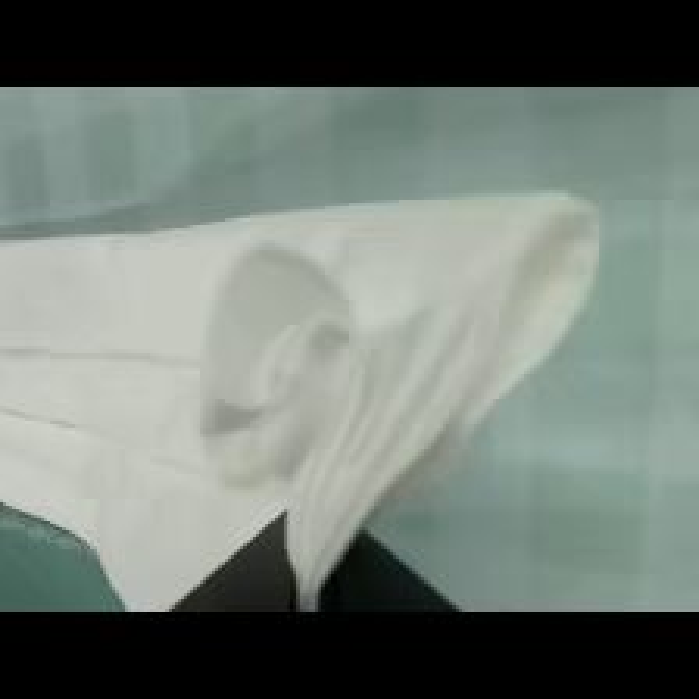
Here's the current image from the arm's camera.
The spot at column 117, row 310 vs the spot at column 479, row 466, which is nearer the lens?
The spot at column 479, row 466
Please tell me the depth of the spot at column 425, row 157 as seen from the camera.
About 25.3 cm
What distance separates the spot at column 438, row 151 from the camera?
About 24.9 cm
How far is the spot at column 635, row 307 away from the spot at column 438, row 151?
About 8.4 cm
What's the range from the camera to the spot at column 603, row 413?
About 24.0 cm
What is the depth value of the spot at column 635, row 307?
About 22.5 cm
